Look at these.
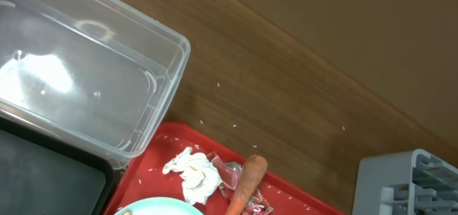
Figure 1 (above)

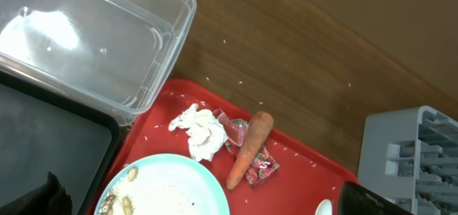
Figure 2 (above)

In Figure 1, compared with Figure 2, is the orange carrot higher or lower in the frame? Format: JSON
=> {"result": "lower"}
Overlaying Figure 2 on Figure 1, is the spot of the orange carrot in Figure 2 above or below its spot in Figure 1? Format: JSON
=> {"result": "above"}
